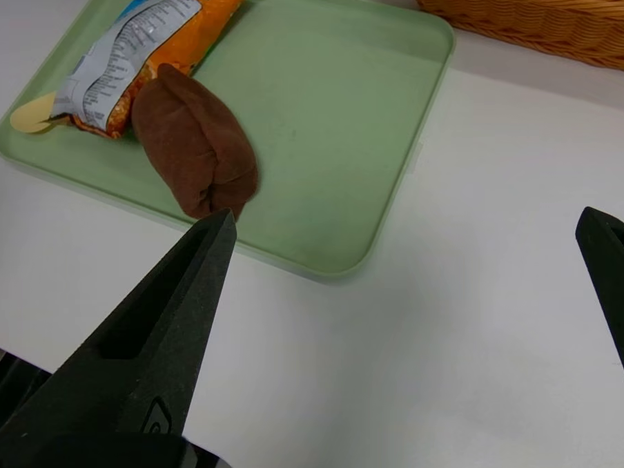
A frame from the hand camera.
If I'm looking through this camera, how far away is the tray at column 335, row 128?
394mm

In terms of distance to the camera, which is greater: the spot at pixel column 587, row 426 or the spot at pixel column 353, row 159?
the spot at pixel column 353, row 159

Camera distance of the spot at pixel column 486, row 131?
366mm

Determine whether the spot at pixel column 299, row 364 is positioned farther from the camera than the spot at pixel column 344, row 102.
nope

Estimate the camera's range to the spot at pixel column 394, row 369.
315mm

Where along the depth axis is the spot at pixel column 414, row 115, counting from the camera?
382mm

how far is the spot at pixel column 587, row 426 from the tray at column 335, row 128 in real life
299mm

